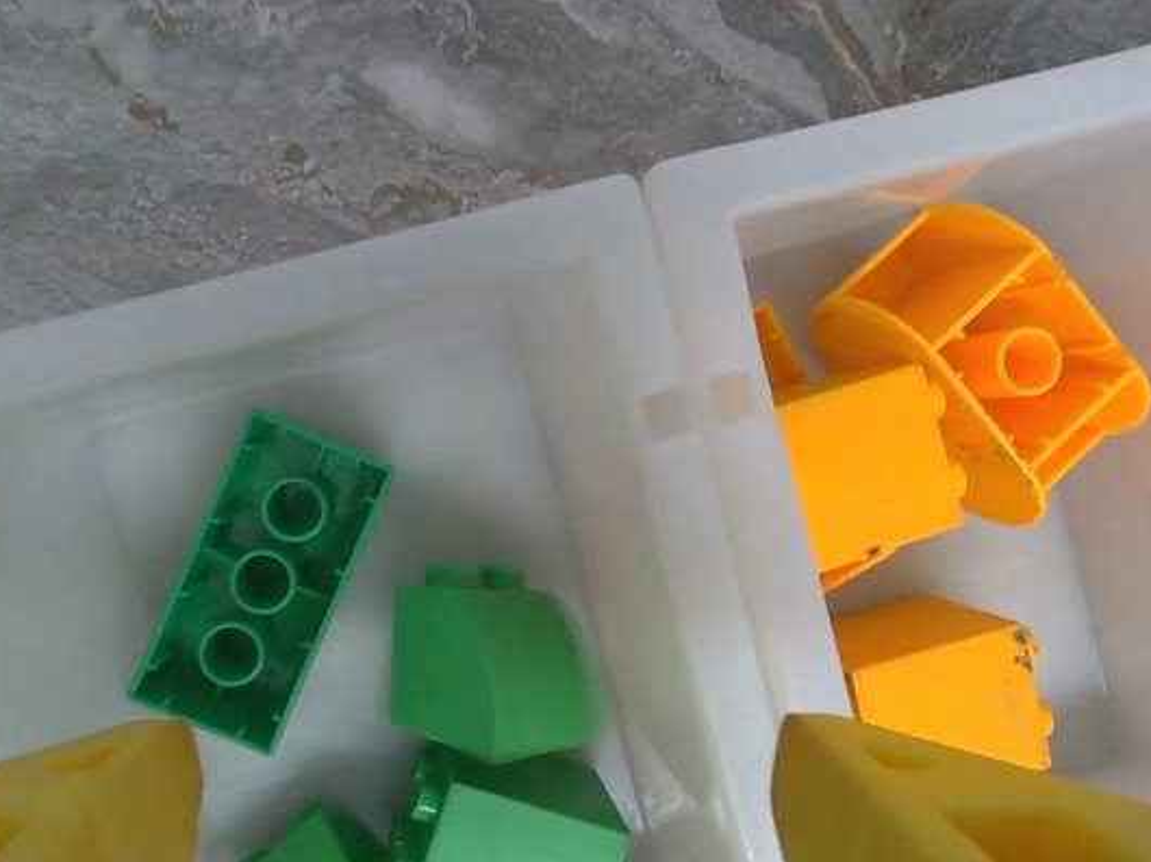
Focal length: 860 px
If you reflected this image in a mirror held along its side edge, would the reflection show the green lego at (298, 500) to the left or right of the green brick at (491, 676)?
=> right
Should I advise someone starting from the green lego at (298, 500) to search to the right in the image for the green brick at (491, 676)?
=> yes
